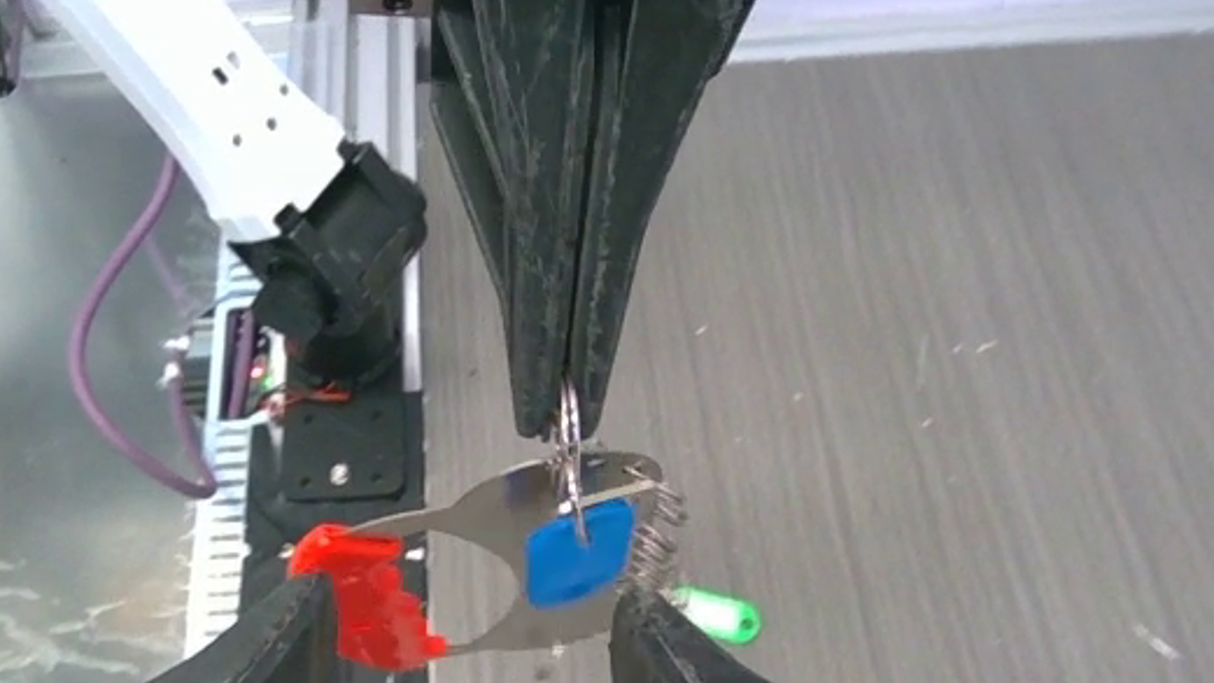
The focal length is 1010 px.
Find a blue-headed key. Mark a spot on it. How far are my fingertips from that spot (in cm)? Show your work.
Where the fingertips would meet: pixel (468, 605), depth ~ 14.9 cm
Blue-headed key: pixel (579, 558), depth ~ 19.3 cm
Forward = object depth - fingertip depth = 19.3 - 14.9 = 4.4 cm
Right of the fingertips ~ 2.0 cm
Down from the fingertips ~ -0.4 cm
Total distance = sqrt(forward**2 + right**2 + down**2) = sqrt(4.4**2 + 2.0**2 + (-0.4)**2) = 4.8 cm
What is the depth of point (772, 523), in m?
0.548
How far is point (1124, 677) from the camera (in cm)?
50.4
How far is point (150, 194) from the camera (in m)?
0.669
